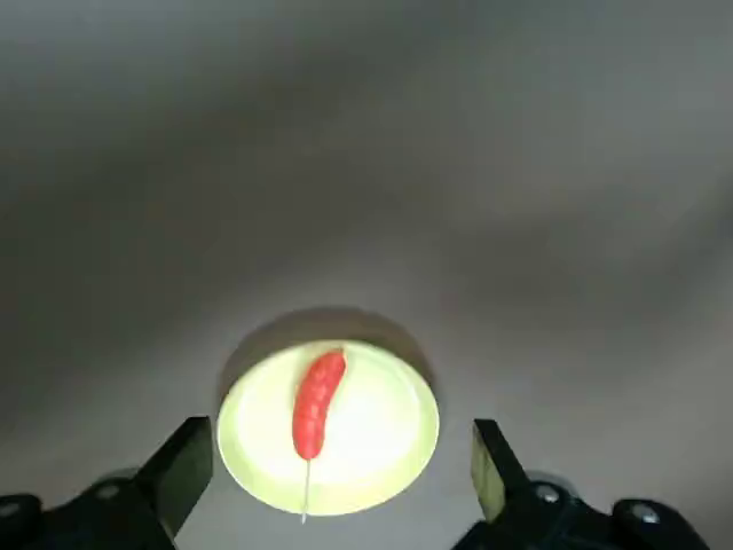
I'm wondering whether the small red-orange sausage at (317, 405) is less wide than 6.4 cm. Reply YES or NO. YES
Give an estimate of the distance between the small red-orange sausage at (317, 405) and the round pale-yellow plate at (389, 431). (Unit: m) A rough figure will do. Approximately 0.08 m.
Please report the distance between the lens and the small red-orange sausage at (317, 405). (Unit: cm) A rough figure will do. Approximately 37 cm.
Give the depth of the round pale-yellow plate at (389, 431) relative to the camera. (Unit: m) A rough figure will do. 0.41 m, roughly.
